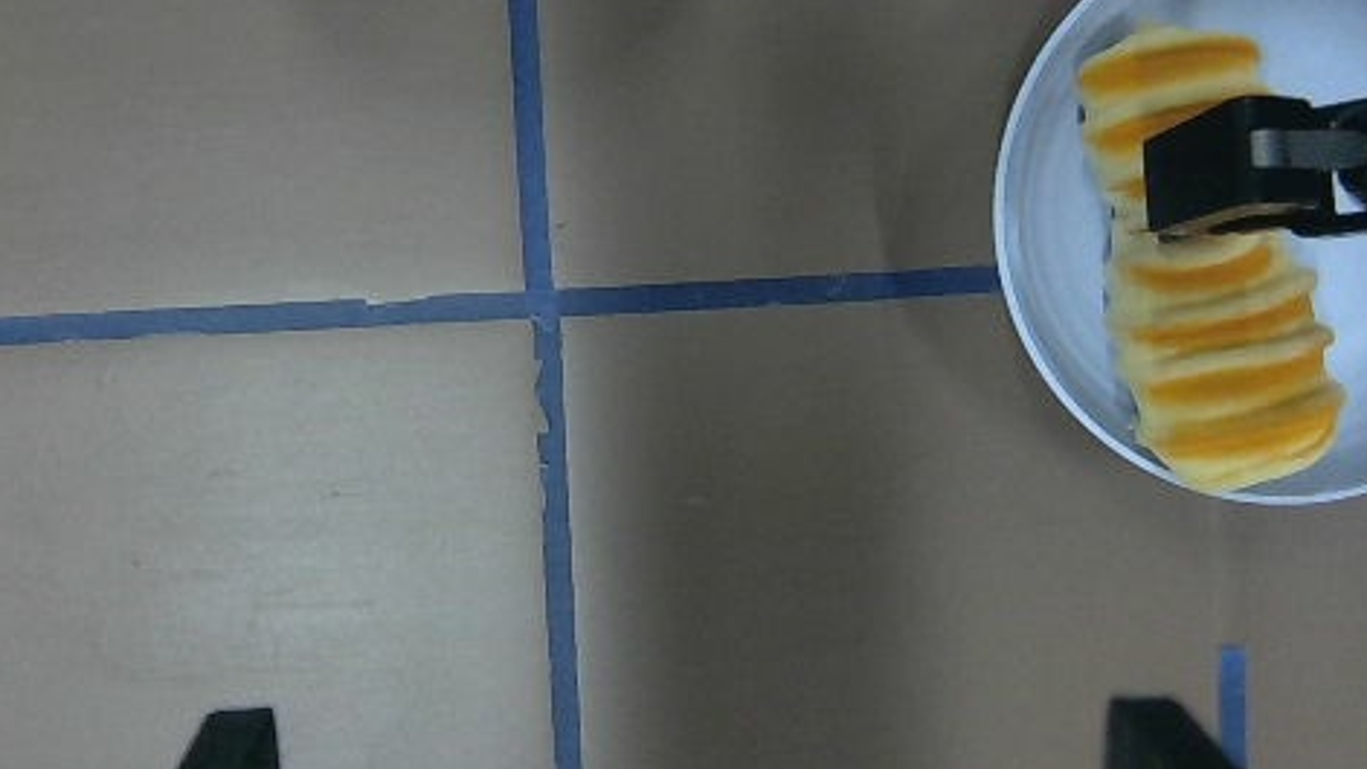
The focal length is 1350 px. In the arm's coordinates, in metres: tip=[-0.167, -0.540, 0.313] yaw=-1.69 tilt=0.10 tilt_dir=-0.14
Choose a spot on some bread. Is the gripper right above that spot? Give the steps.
Bread: pixel (1220, 338)
Where the gripper would land: (621, 398)
Gap right in the picture ~ 0.189 m
Gap up in the picture ~ 0.022 m
Picture right, in the arm's axes = (cos(yaw), sin(yaw)) = (cos(-1.69), sin(-1.69)) = (-0.119, -0.993)
Picture up, in the arm's axes = (-sin(yaw), cos(yaw)) = (0.993, -0.119)
Move = gap right * picture right + gap up * picture up = 0.189 * (-0.119, -0.993) + 0.022 * (0.993, -0.119) = (-0.001, -0.190) m
Target = tip + move = (-0.167, -0.540) + (-0.001, -0.190) = (-0.168, -0.730) m
Distance to move = sqrt((-0.001)**2 + (-0.190)**2) = 0.190 m
Lined up (within 0.02 m)? 0.190 >= 0.02, so no
